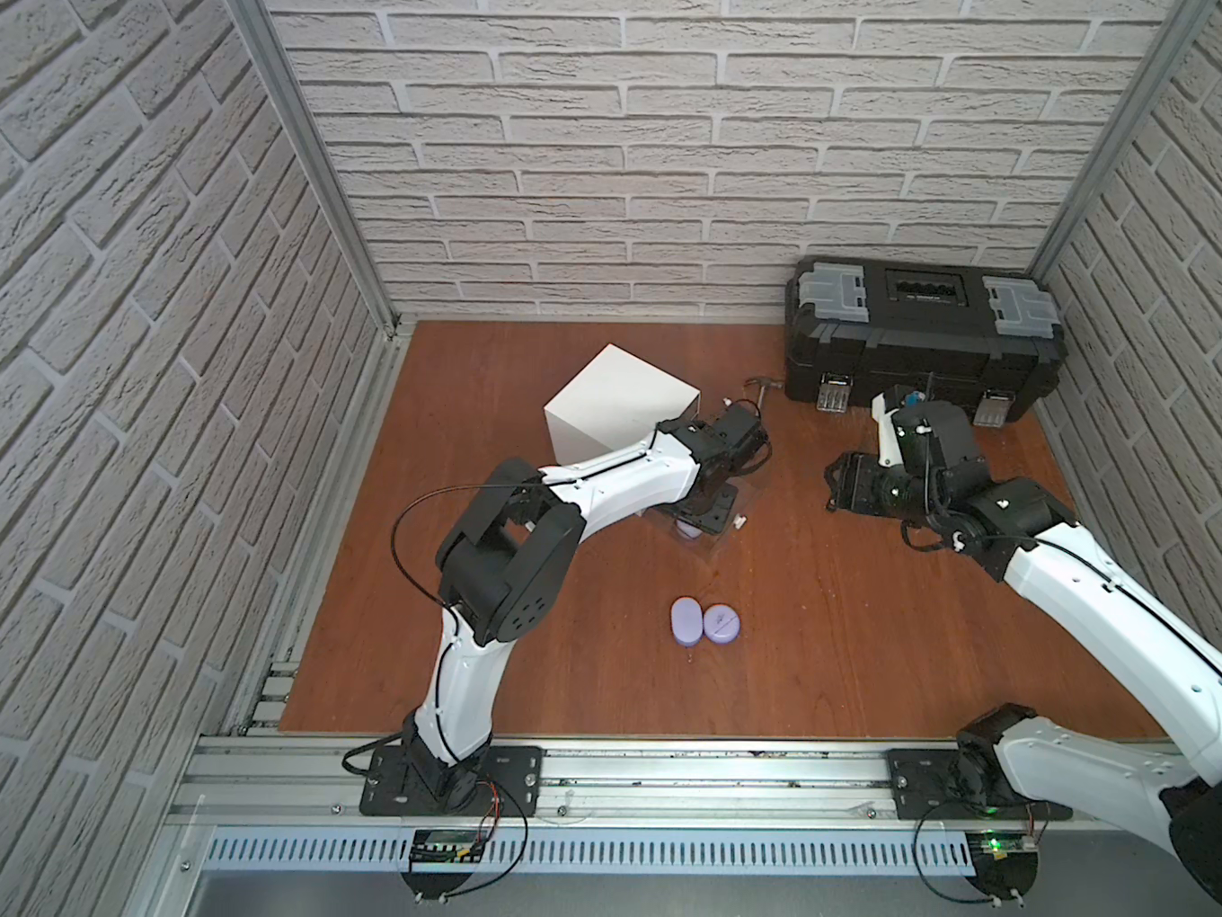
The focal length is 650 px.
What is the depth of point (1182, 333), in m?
0.847
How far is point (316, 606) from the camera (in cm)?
89.6
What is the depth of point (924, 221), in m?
1.107
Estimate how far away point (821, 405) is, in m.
1.069
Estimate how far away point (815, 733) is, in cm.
79.3
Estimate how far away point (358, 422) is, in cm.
113.4
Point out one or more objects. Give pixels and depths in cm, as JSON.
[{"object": "black plastic toolbox", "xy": [865, 332], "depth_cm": 98.1}]
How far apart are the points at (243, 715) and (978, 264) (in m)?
1.314
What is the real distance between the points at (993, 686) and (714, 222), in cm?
79.1
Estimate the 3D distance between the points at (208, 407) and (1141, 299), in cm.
123.6
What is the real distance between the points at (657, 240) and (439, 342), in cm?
44.7
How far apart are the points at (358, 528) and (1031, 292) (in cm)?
109.4
